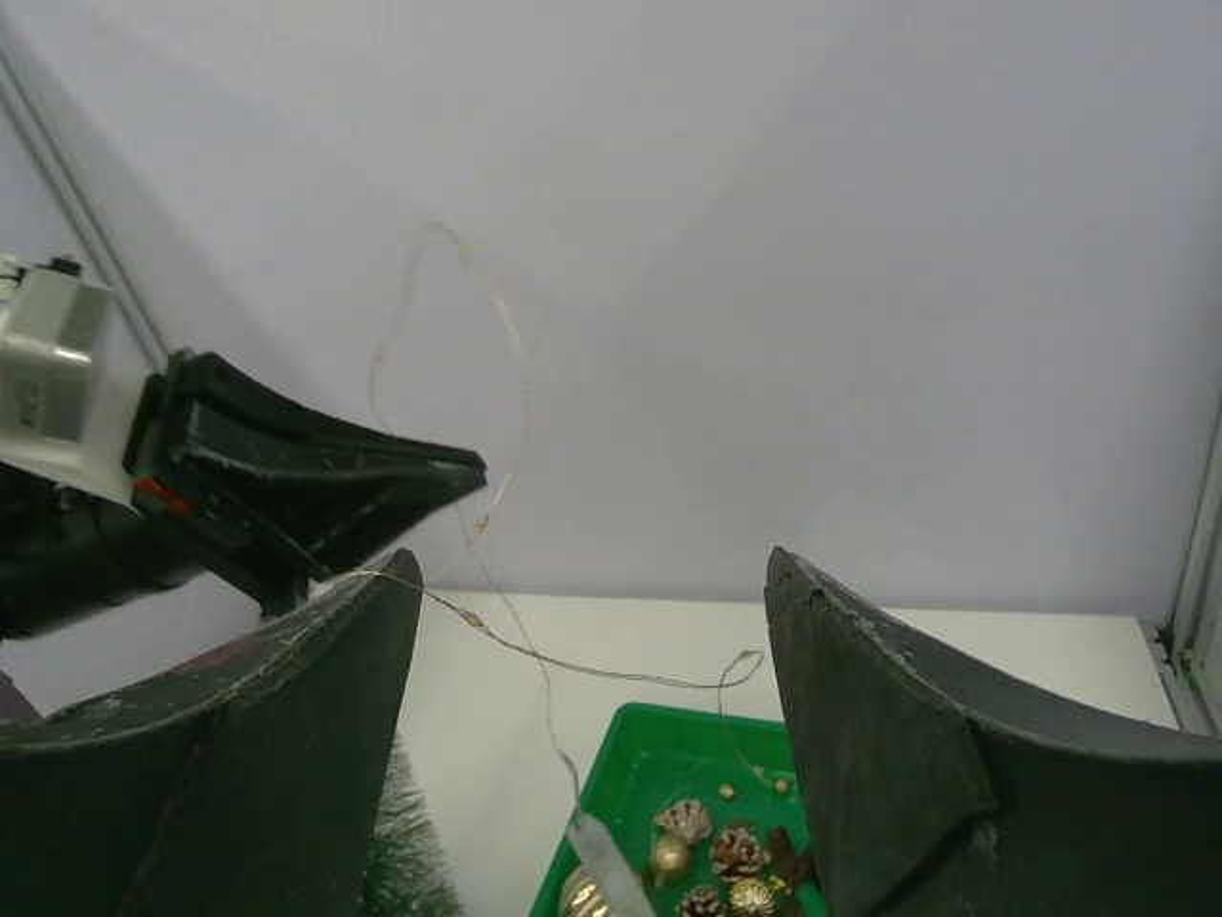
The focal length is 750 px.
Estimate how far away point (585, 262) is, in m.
0.78
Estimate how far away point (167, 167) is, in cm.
85.8
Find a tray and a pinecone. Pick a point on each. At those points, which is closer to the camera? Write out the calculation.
Tray: at (663, 755), depth ≈ 77.1 cm
Pinecone: at (736, 854), depth ≈ 63.0 cm
Depths: 63.0 < 77.1
Answer: pinecone
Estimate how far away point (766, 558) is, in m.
0.91
